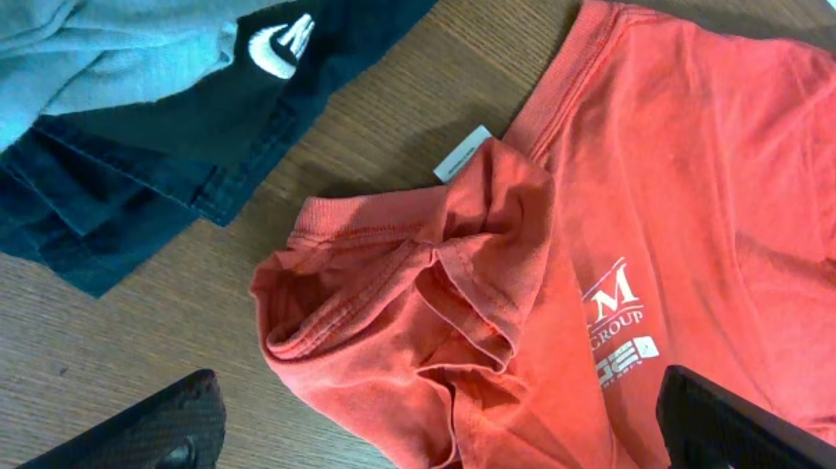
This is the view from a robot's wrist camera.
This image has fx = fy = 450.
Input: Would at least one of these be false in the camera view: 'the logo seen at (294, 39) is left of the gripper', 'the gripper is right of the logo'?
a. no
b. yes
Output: a. no
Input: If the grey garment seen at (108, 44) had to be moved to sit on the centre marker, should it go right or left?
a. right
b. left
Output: a. right
